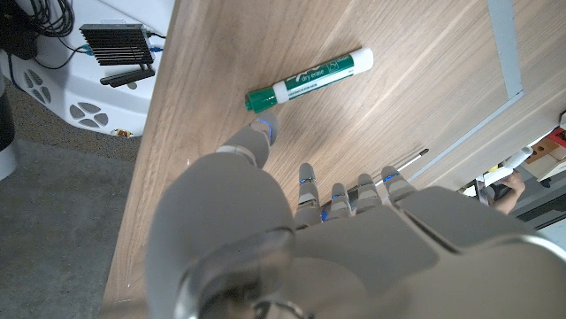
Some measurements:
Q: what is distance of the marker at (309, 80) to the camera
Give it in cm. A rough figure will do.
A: 17 centimetres
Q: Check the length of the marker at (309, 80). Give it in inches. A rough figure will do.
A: 5 inches
